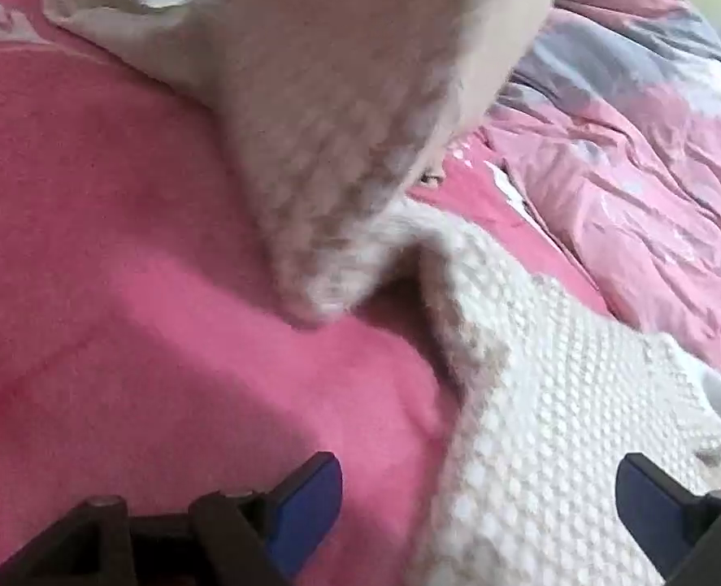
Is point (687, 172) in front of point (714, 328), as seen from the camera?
no
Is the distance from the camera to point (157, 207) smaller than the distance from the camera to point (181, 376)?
no
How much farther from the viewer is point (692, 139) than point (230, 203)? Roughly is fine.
21 inches
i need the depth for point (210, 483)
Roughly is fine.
5 inches
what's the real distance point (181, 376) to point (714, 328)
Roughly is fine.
23 inches
